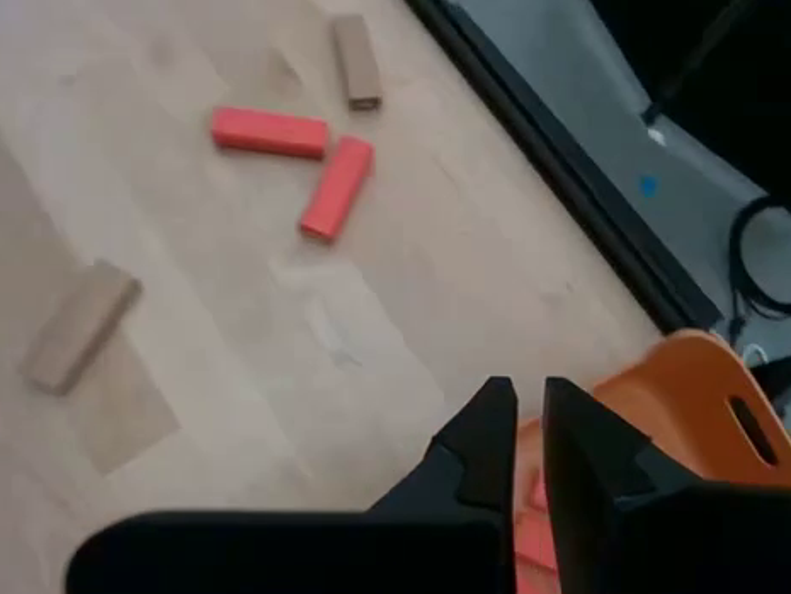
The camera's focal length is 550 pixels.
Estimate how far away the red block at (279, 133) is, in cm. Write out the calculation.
True size ≈ 7.5 cm
Edge pixels: (212, 125), (327, 140)
Apparent size = √((327 - 212)² + (140 - 125)²) = 116 px
Depth = focal length · true size / apparent size = 550 · 7.5 / 116 = 35.6 cm
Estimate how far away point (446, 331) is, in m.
0.371
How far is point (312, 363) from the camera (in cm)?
34.8
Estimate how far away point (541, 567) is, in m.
0.317
